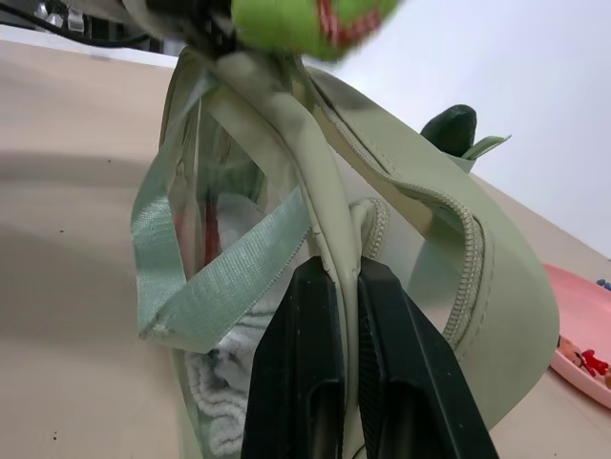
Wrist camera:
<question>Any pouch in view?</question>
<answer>yes</answer>
